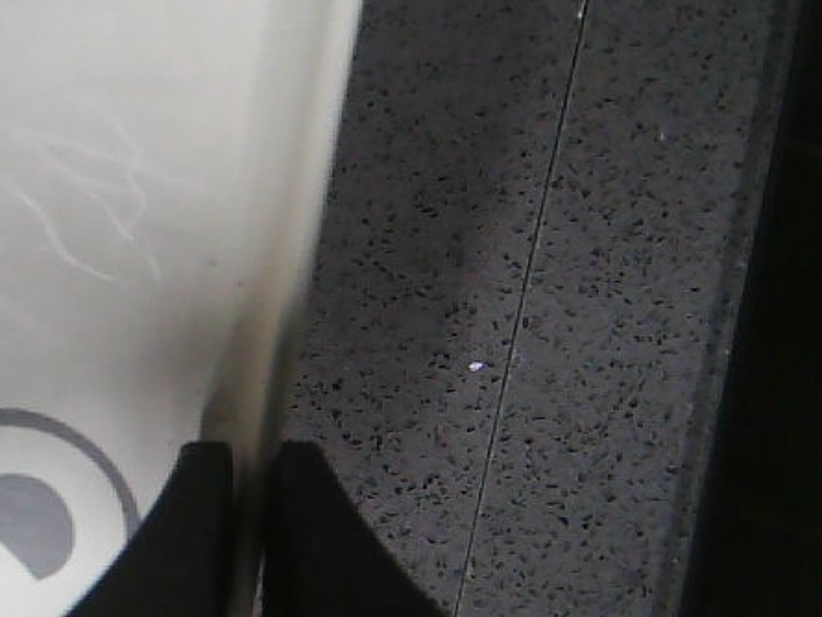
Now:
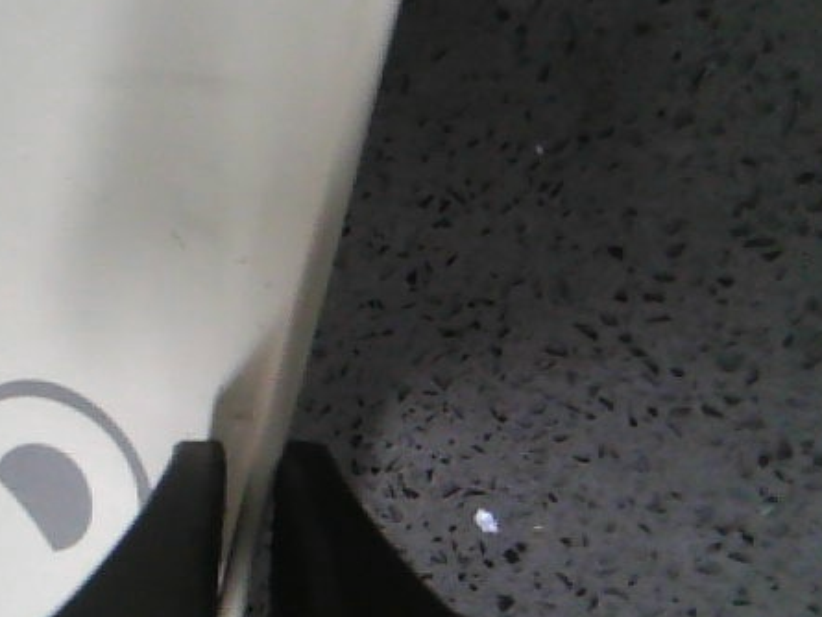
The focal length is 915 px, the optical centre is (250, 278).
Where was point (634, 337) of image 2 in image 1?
[382, 261]
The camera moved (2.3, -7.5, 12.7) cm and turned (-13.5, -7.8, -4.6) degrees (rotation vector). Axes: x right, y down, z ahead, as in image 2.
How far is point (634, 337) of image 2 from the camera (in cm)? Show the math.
Match in image 1: (382, 261)
Lens distortion: small
Corrected for the turn = (382, 261) rotated by (13.5, 7.8, 4.6) degrees = (529, 53)
Shift in y = 53 - 337 = -284 px
Pixels from centre = 53 - 278 = -225 px
Depth = (focal length * move down - pixels from centre * move ahead) / shift = (915 * (-7.5) - (-225) * 12.7) / (-284) = (-6862.5 - (-2857.5)) / (-284) = -4005 / (-284) = 14.1 cm
